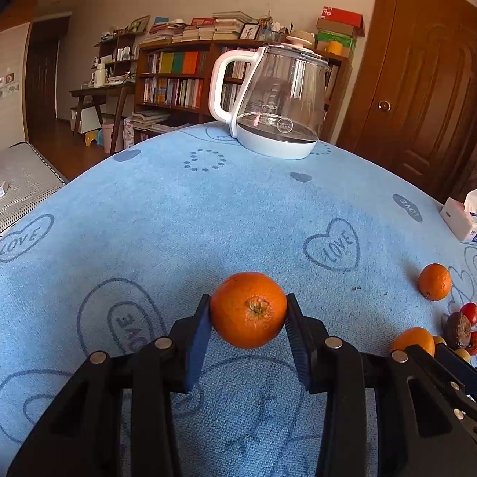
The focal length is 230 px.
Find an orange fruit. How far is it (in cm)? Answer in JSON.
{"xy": [247, 305], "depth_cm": 9.7}
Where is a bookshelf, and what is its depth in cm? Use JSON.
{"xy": [196, 113], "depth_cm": 146.8}
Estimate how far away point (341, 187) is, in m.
0.30
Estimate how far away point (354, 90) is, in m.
0.99
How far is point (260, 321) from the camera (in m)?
0.10
